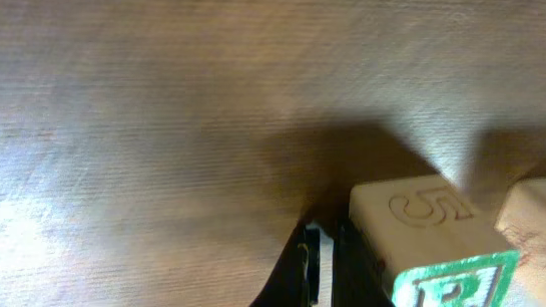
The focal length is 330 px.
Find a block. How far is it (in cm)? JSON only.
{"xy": [446, 260], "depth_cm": 7.3}
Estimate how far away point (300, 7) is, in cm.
7.1
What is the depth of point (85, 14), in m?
0.064
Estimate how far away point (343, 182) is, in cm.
9.1
